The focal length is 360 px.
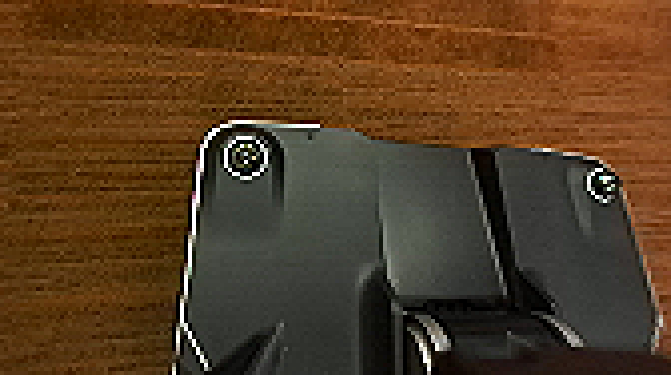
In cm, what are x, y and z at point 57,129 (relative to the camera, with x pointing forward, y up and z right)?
(65.5, 10.5, -50.0)

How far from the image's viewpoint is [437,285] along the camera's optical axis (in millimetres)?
479

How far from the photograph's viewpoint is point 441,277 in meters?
0.484

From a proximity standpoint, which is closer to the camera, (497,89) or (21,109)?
(21,109)

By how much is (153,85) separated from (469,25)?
0.761 meters

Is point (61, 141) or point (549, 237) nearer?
point (549, 237)

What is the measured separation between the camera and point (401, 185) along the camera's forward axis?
0.516 metres

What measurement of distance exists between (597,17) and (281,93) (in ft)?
3.135

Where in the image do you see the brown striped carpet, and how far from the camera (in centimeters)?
[101, 201], 64.3 centimeters

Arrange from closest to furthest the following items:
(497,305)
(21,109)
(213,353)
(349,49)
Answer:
(213,353)
(497,305)
(21,109)
(349,49)

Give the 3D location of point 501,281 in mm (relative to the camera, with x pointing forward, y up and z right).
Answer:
(507, -131, 232)

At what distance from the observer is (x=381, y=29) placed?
85.8 cm

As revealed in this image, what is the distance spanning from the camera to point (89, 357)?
588 mm

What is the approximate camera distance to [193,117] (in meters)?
0.709

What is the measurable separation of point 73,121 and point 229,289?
0.504 m

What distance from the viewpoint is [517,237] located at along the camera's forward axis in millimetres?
508

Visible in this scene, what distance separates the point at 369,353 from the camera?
401mm

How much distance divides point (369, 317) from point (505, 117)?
69.4 centimetres
